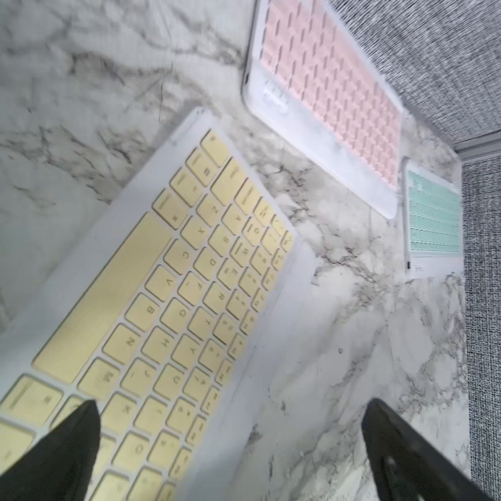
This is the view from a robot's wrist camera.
In the wrist camera frame, the gripper points at the pink keypad seen at <308, 54> by going up.
Relative to the gripper, the pink keypad seen at <308, 54> is on the right.
In the photo, the pale yellow keypad seen at <33, 399> is found to the left of the gripper.
The forward distance from the fingertips along the gripper's axis to the pink keypad seen at <308, 54> is 9.2 inches.
The distance between the lens and the pale yellow keypad seen at <33, 399> is 4.7 inches.
